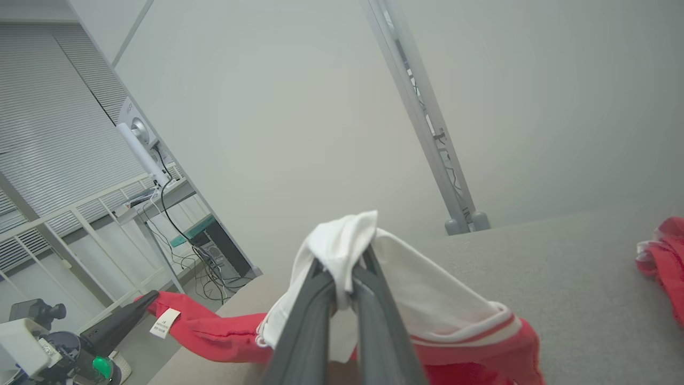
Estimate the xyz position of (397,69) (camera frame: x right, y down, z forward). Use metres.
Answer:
(0.136, -0.361, 0.656)

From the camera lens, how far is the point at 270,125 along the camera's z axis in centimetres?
87.4

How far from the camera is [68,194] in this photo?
5.970 feet

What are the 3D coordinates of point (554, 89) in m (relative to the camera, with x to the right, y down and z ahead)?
(0.458, -0.269, 0.555)

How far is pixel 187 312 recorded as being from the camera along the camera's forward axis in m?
0.313

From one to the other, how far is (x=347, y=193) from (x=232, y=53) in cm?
55.7

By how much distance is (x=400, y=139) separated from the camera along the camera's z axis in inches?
28.90

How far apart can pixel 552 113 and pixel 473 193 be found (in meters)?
0.254

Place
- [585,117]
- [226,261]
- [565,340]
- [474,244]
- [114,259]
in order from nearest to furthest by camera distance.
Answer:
[565,340], [474,244], [585,117], [226,261], [114,259]

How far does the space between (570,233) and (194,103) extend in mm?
1116

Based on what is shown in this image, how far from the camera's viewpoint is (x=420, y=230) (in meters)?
0.835

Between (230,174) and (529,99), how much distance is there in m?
0.990

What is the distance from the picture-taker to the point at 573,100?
0.549m

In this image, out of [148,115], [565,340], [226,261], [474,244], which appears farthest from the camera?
[226,261]

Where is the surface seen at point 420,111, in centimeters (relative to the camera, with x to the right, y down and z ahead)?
(20.2, -26.7, 68.6)

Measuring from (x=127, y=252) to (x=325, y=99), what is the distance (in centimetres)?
209.5

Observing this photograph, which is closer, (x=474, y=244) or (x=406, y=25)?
(x=474, y=244)

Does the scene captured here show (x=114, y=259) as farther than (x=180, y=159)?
Yes

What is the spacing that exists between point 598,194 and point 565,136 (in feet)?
0.545

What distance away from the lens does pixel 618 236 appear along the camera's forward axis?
1.013 ft

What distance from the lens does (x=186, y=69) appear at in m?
0.891

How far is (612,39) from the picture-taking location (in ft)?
1.566

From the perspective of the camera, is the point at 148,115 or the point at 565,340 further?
the point at 148,115
